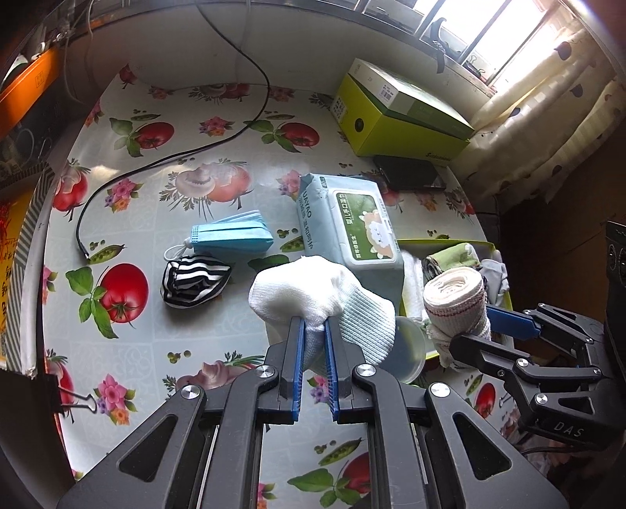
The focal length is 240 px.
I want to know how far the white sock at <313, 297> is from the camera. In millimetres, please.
119
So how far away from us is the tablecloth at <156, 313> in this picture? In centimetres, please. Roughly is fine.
21
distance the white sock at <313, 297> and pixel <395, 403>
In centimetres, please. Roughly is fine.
7
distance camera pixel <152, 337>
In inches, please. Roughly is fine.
8
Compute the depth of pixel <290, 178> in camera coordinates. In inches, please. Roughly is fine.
13
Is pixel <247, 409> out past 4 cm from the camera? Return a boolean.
true
